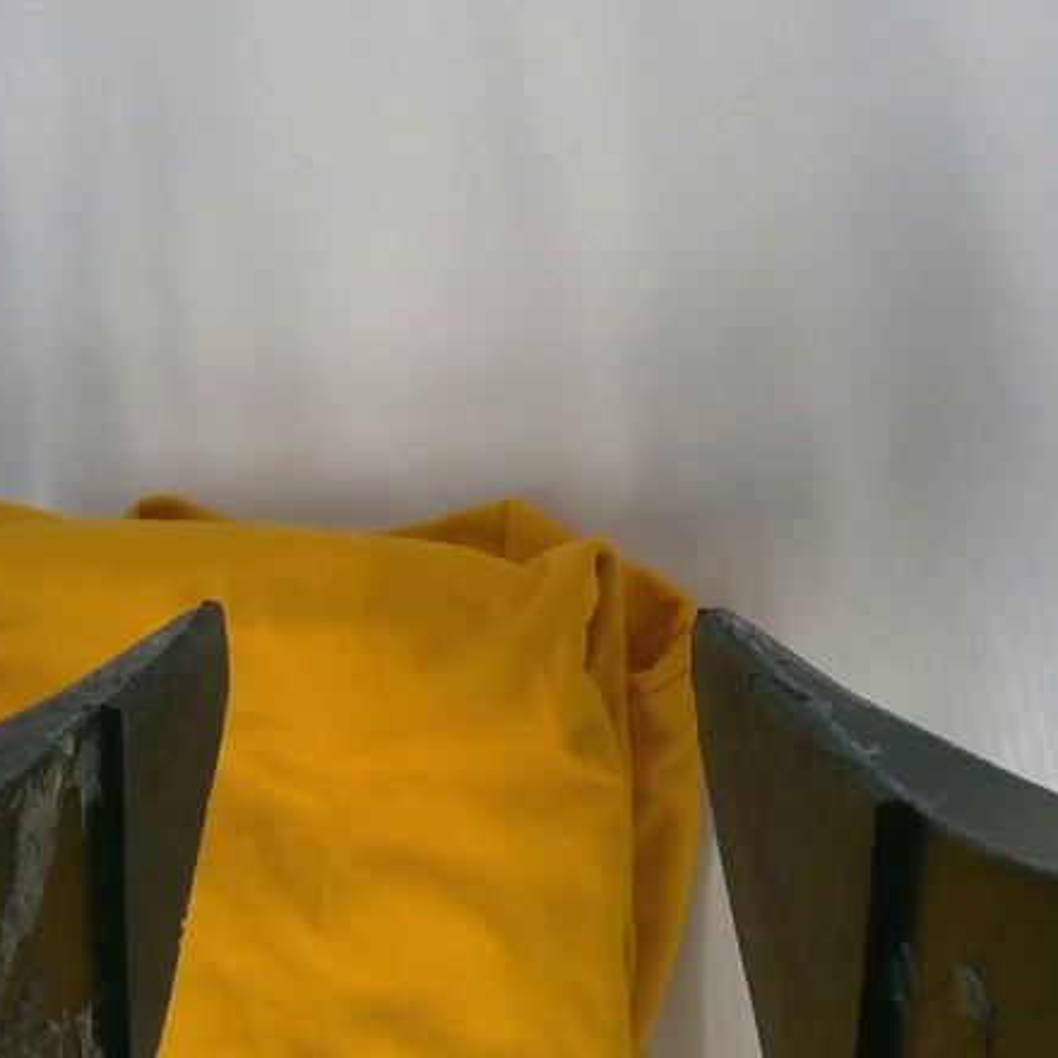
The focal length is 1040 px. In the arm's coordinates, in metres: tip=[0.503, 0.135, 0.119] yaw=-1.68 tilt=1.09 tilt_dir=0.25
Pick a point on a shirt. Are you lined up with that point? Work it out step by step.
Shirt: at (402, 816)
Spot straight below the gripper: (702, 622)
Offset right in the image ~ -0.062 m
Offset up in the image ~ -0.045 m
Image right, in the arm's axes = (cos(yaw), sin(yaw)) = (cos(-1.68), sin(-1.68)) = (-0.109, -0.994)
Image up, in the arm's axes = (-sin(yaw), cos(yaw)) = (0.994, -0.109)
Move = offset right * image right + offset up * image up = -0.062 * (-0.109, -0.994) + (-0.045) * (0.994, -0.109) = (-0.038, 0.067) m
Goal = tip + move = (0.503, 0.135) + (-0.038, 0.067) = (0.465, 0.202) m
Distance to move = sqrt((-0.038)**2 + 0.067**2) = 0.077 m
Lined up (within 0.02 m)? 0.077 >= 0.02, so no
